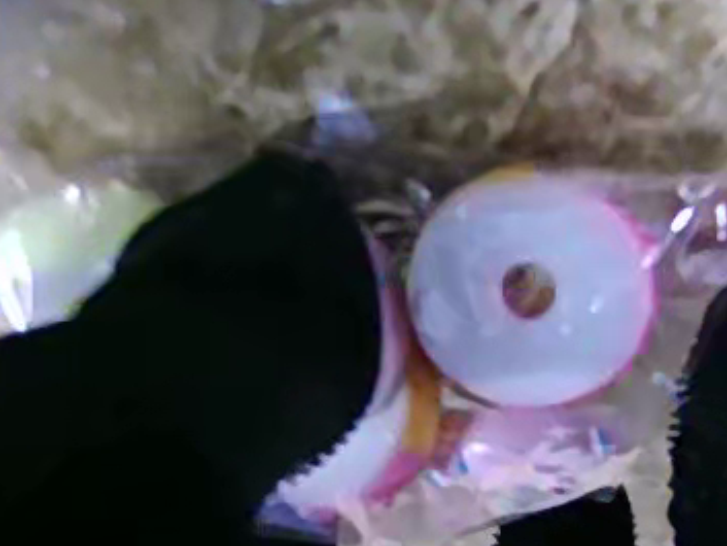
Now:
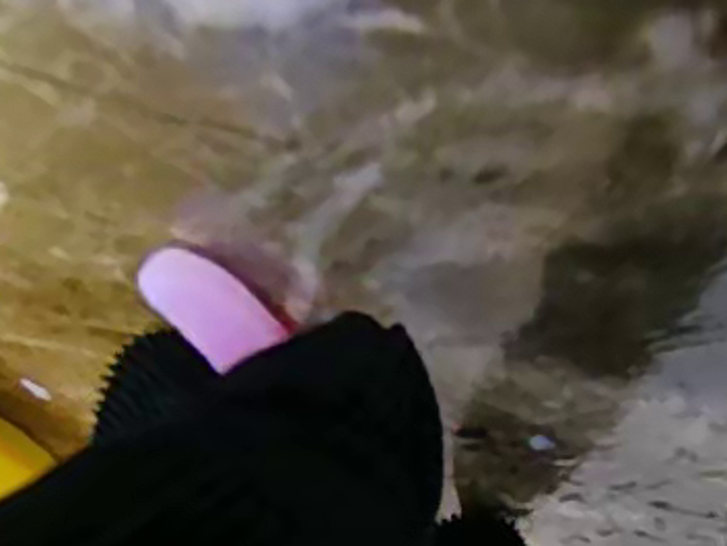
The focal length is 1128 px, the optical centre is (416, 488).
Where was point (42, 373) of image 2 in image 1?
out of view
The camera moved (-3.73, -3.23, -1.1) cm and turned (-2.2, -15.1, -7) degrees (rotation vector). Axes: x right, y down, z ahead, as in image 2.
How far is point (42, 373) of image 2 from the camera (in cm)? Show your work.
In image 1: out of view, so can't triangulate
Depth by eye ~ 16.2 cm
